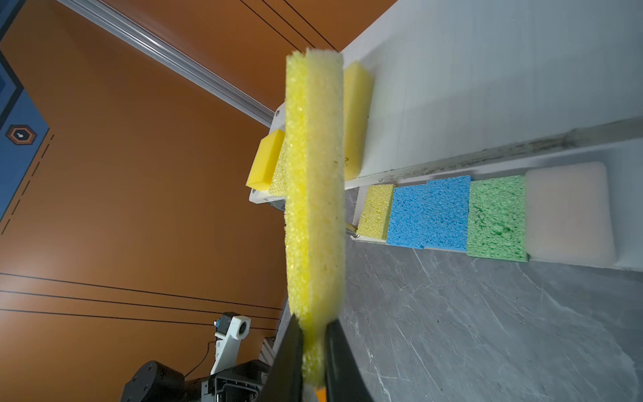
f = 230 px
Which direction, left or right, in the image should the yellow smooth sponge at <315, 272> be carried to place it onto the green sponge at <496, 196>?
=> right
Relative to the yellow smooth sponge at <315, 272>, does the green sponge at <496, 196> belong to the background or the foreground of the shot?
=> the background
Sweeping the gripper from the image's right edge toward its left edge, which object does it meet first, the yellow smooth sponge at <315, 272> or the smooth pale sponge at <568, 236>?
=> the smooth pale sponge
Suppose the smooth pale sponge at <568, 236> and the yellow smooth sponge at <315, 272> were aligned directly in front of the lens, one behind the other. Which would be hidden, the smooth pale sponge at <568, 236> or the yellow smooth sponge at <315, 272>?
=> the smooth pale sponge
